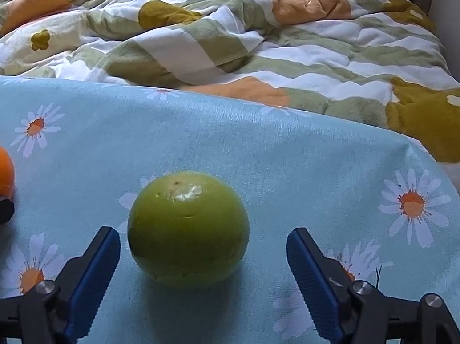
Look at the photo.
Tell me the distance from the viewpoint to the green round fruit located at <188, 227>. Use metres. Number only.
0.098

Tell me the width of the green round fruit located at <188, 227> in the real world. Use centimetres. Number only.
5.1

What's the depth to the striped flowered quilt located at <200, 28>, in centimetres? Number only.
43.2

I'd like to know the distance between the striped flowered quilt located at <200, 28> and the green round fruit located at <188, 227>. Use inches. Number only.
16.6

